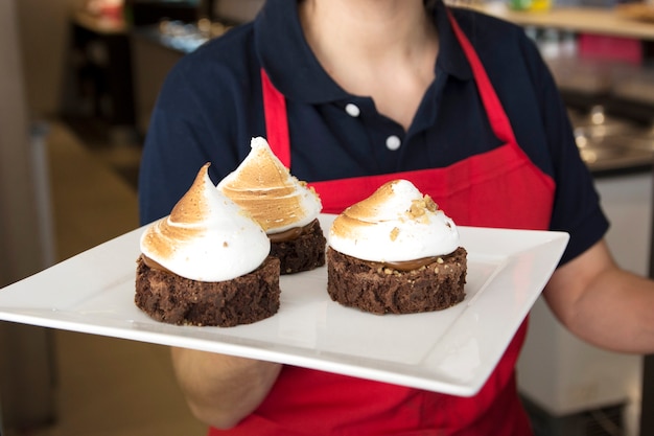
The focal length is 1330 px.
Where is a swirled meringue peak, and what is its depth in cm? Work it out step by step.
Pixel: (394, 226)
Endpoints: (330, 228), (454, 225)
Span in pixels = √((454 − 330)² + (228 − 225)²) = 124 px
True span ≈ 7.4 cm
Depth = focal length × true span / span in pixels = 1330 × 7.4 / 124 = 79.4 cm
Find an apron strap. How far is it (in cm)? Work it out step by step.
Pixel: (485, 87)
Endpoints: (448, 8), (510, 142)
Span in pixels = √((510 − 448)² + (142 − 8)²) = 148 px
True span ≈ 11.7 cm
Depth = focal length × true span / span in pixels = 1330 × 11.7 / 148 = 105.1 cm
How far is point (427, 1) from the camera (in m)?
1.096
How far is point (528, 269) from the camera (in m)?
0.780
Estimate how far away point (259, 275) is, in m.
0.761
